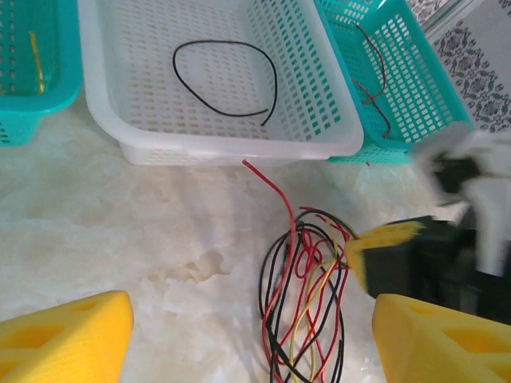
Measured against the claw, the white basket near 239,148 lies left.
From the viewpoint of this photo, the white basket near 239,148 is twenty-five centimetres away.
